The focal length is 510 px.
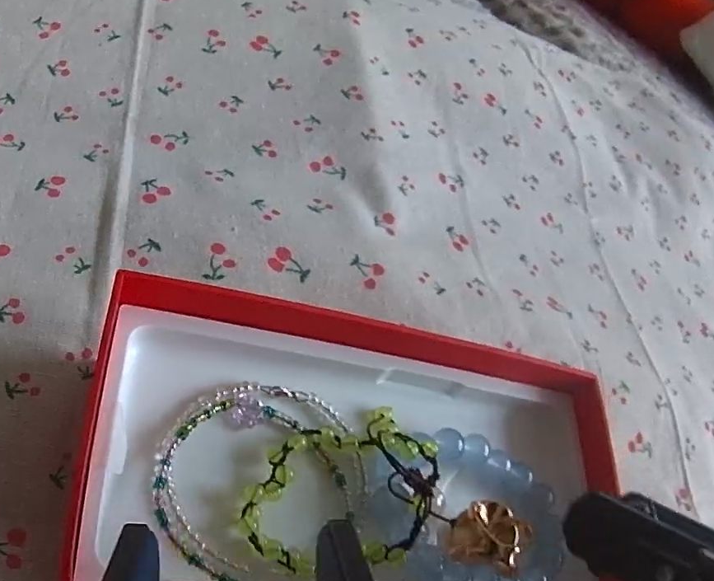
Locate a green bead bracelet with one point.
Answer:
(285, 478)

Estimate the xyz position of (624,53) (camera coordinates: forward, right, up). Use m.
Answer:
(0.638, 0.328, 0.287)

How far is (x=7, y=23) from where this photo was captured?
265 millimetres

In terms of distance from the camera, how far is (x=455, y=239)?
320 mm

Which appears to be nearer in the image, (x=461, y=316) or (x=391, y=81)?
(x=461, y=316)

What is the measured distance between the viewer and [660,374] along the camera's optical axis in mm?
331

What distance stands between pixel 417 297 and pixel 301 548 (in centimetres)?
14.0

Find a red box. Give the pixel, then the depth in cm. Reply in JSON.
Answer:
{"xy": [329, 317], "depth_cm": 18.8}

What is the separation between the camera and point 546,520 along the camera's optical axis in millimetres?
198

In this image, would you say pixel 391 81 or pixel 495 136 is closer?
pixel 391 81

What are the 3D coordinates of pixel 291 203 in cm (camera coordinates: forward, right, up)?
(27.9, -2.9, 4.0)

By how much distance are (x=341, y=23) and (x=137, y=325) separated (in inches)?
10.19

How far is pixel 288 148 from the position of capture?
30.2cm

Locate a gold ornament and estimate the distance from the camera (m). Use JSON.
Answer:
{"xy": [490, 534], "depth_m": 0.173}

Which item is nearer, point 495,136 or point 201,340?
point 201,340

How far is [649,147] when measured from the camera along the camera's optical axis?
1.521 feet

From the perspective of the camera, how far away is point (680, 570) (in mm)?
123

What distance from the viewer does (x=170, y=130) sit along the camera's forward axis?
282 mm

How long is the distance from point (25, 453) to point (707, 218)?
1.681ft

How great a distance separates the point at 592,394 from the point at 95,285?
19.6 centimetres

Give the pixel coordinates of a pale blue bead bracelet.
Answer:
[506,478]
